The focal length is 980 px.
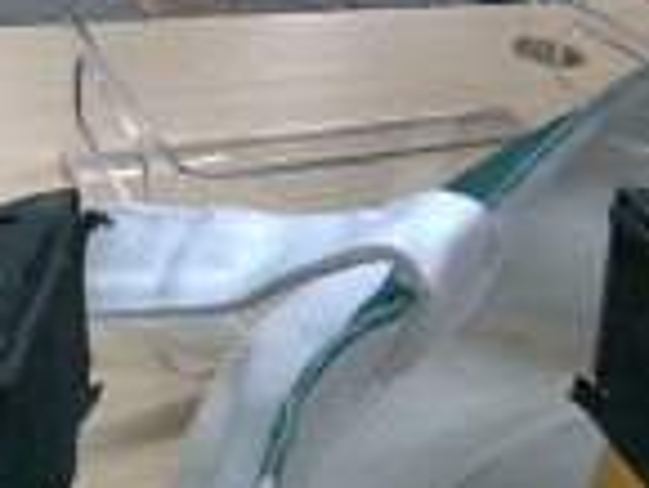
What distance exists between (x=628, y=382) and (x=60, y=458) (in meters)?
0.055

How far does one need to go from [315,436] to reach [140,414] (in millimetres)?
175

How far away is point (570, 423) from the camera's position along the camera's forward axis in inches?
12.65

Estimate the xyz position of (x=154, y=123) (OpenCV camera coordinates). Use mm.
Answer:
(-85, -60, 477)

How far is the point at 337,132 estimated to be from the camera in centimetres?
50.5

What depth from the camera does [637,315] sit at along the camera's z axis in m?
0.096

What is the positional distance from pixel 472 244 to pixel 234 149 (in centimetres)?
31.0

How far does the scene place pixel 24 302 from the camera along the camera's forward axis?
0.260ft

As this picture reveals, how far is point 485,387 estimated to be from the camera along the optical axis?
329 millimetres

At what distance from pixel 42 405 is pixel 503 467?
9.44 inches

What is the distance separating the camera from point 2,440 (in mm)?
72

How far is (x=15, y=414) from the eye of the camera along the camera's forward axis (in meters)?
0.074

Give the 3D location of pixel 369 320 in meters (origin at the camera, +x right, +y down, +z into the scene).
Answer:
(0.007, 0.012, 0.152)

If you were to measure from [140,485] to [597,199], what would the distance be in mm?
158

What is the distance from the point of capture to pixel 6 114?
0.461 meters

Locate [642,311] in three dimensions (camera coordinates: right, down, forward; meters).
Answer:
(0.030, 0.006, 0.095)

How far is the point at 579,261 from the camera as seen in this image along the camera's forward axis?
0.294m
